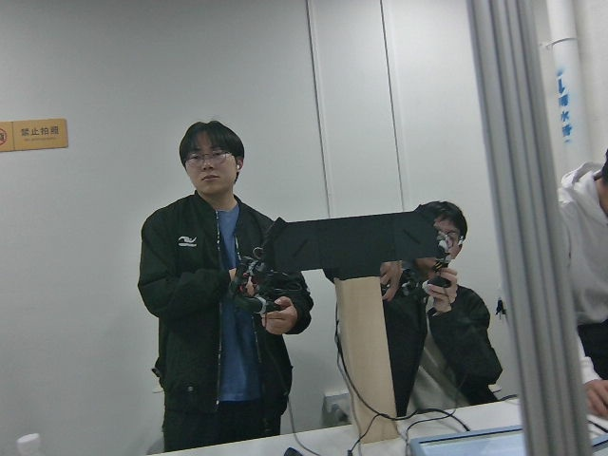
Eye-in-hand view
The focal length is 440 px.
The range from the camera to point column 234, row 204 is 55.7 in.
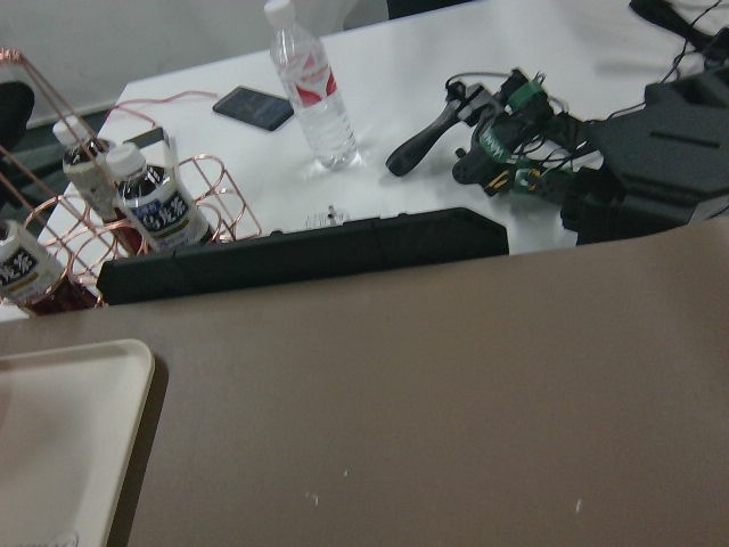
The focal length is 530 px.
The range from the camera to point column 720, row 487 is 12.0 in.
